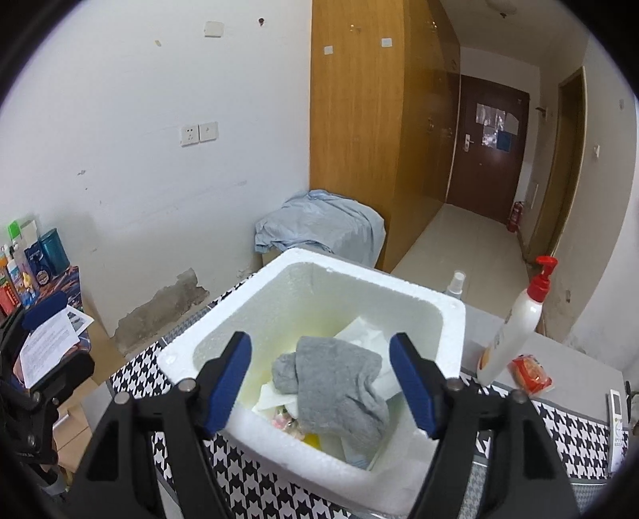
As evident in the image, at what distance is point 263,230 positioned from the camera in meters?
1.255

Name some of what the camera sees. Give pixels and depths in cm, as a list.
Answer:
- crumpled grey knitted cloth (336,393): 18.7 cm
- white foam box (451,319): 16.7 cm

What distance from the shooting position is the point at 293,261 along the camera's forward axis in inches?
9.12

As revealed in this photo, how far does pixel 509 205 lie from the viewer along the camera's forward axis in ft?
8.623

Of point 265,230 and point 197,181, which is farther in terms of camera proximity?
point 265,230

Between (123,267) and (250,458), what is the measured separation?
94.7cm

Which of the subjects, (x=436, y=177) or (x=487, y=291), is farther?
(x=436, y=177)

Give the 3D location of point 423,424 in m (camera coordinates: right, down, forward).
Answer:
(0.035, 0.052, 0.065)

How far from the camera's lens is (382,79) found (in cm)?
94.1

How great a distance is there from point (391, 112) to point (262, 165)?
73.6cm

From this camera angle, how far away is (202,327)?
6.19 inches

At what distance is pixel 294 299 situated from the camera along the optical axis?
243 mm

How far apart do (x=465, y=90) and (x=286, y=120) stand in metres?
2.950

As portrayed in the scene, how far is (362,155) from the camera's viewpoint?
1.252 meters

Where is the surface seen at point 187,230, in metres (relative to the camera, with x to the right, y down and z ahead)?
(-0.596, -0.188, 0.978)

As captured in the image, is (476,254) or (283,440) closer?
(283,440)

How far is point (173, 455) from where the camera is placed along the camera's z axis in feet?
0.137

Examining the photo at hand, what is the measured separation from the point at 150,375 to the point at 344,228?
1.050 meters
